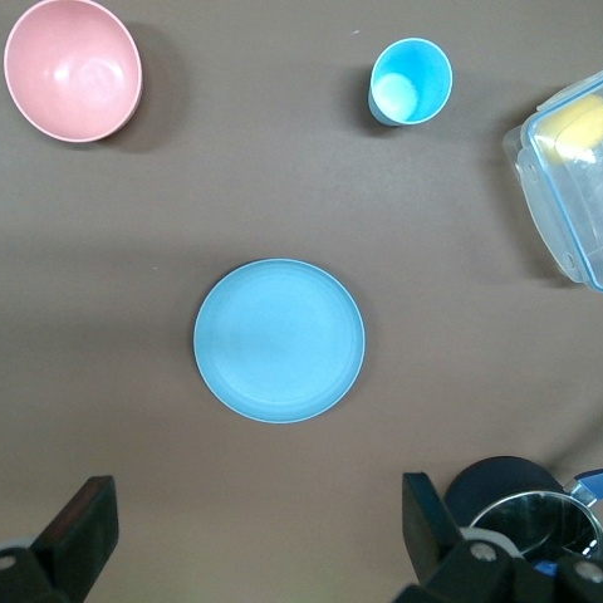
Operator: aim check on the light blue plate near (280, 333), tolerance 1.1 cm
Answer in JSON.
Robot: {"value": false}
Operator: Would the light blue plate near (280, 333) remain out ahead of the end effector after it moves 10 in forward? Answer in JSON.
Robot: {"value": true}
